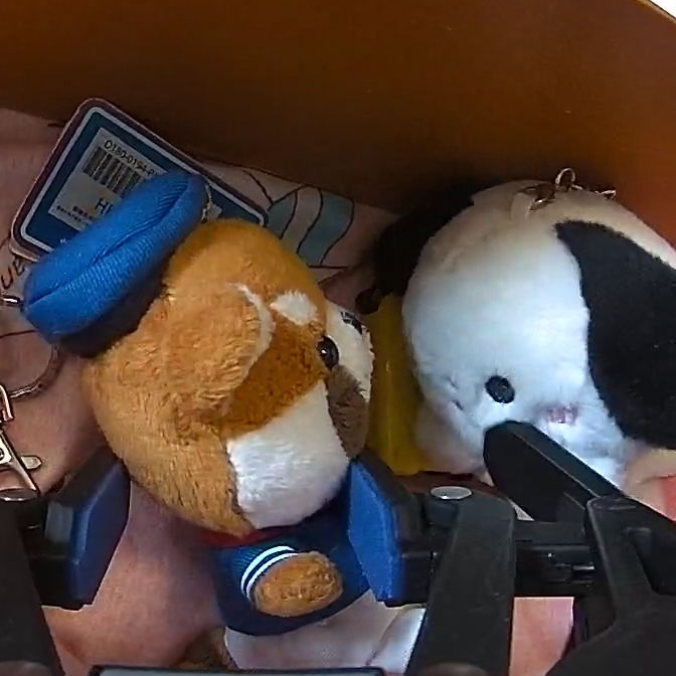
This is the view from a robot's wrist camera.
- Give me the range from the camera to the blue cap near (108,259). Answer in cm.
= 13.0
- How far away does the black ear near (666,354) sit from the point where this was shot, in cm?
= 12.9
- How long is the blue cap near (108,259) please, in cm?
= 4.2
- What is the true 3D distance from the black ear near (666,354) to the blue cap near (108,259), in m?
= 0.108
